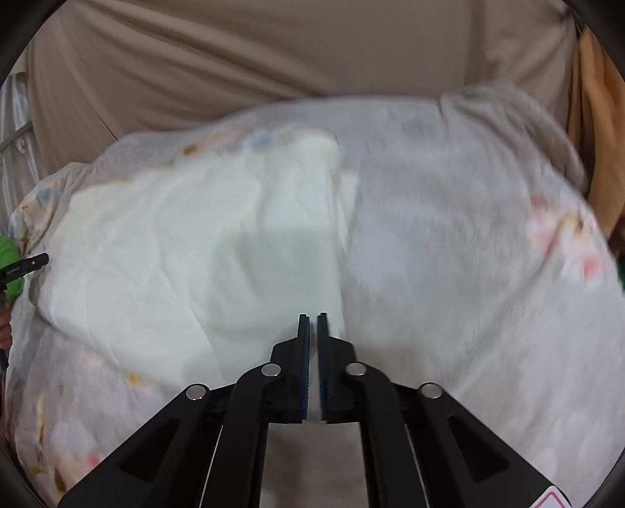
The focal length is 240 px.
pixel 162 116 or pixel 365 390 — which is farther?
pixel 162 116

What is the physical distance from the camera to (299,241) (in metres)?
0.203

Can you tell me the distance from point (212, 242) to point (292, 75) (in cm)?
40.7

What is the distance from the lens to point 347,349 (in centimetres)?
9.4

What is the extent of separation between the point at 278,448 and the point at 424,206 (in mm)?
268

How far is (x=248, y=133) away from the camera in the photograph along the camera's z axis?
0.390 m

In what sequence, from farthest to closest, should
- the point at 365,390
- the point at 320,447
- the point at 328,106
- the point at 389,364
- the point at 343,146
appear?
the point at 328,106
the point at 343,146
the point at 389,364
the point at 320,447
the point at 365,390

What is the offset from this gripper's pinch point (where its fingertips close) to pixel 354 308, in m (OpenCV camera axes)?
(0.031, -0.001, 0.056)

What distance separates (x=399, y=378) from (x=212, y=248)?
0.189 meters

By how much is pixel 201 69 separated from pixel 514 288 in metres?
0.650

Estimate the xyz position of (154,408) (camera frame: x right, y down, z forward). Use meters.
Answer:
(-0.123, 0.111, 0.130)

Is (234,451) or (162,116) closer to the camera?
(234,451)

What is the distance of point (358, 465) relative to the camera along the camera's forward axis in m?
0.107

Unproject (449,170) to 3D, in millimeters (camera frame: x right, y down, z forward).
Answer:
(188, -129, 279)

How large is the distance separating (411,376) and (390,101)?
50.6 cm

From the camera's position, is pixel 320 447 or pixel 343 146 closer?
pixel 320 447

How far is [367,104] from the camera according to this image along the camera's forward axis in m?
0.411

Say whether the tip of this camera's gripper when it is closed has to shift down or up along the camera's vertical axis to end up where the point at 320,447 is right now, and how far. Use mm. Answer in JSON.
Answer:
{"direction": "down", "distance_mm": 79}

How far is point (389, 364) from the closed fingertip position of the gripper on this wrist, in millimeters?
65

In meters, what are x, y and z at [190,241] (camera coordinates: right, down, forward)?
(-0.121, -0.021, 0.216)

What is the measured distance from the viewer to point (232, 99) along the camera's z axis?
43.9cm

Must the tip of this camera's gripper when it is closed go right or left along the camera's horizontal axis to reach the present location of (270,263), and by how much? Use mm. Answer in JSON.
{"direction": "left", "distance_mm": 36}

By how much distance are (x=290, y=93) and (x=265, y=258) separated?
434 millimetres

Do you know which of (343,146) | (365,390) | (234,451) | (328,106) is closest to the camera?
(234,451)

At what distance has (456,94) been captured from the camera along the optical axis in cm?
35.1

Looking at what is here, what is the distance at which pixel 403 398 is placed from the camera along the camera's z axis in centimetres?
6.8

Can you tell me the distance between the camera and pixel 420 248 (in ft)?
0.704
